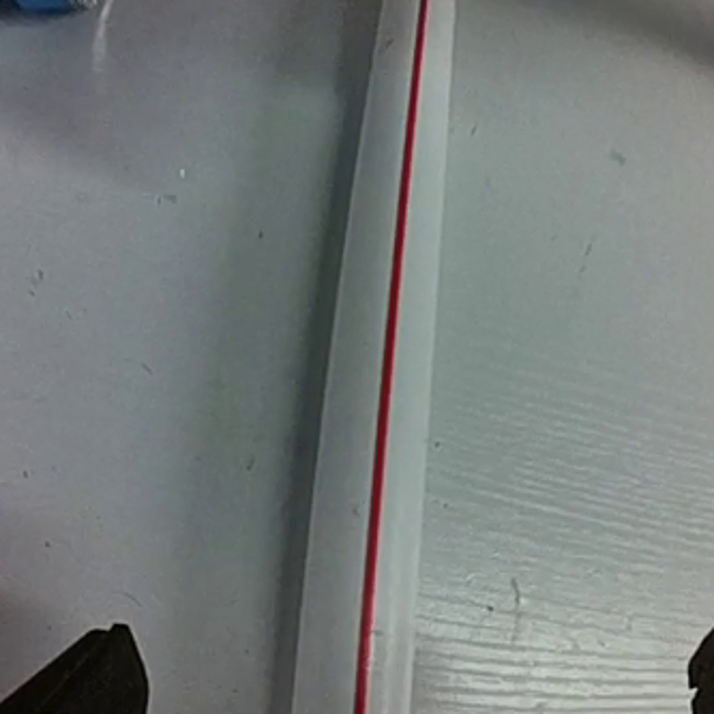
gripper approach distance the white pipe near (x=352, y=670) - 1.1 inches.
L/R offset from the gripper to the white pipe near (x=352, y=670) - Left 0.6 inches.
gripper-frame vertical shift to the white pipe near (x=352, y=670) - Down 1.5 inches.
